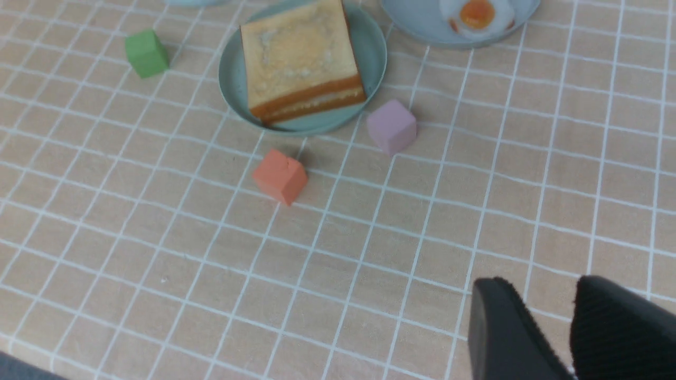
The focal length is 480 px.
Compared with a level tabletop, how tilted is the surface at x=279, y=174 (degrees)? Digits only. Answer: 2
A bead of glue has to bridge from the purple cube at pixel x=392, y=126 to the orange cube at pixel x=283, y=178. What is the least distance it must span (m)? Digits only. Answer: 0.073
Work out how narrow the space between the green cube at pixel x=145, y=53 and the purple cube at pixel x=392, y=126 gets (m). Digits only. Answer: 0.260
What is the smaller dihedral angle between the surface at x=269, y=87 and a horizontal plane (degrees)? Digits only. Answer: 7
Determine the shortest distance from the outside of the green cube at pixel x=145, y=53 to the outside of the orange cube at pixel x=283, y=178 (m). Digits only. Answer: 0.200
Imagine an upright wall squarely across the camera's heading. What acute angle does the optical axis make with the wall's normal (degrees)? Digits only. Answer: 63
